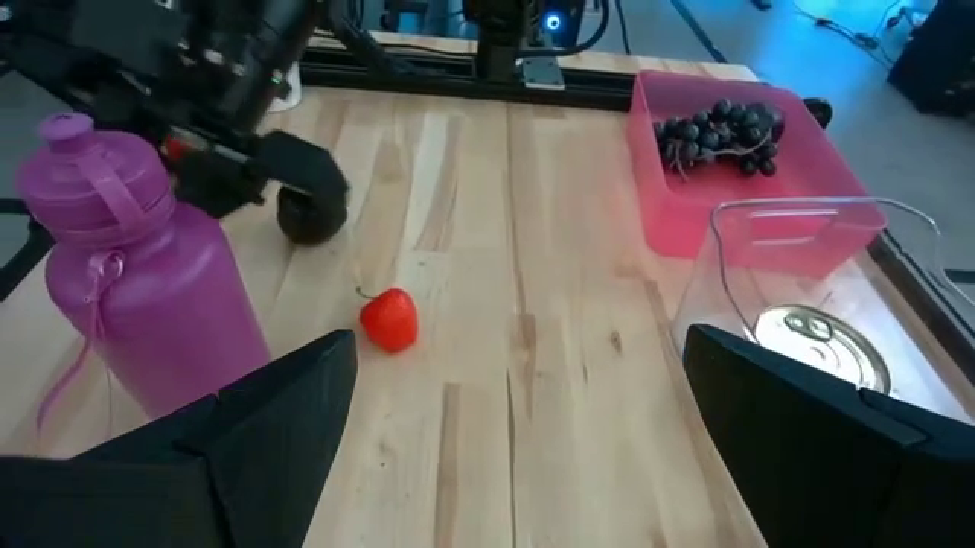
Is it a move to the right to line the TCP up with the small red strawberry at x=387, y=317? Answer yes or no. no
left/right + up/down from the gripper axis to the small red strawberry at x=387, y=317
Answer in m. 0.077 metres to the left, 0.094 metres down
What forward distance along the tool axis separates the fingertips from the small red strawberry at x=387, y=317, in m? 0.209 metres
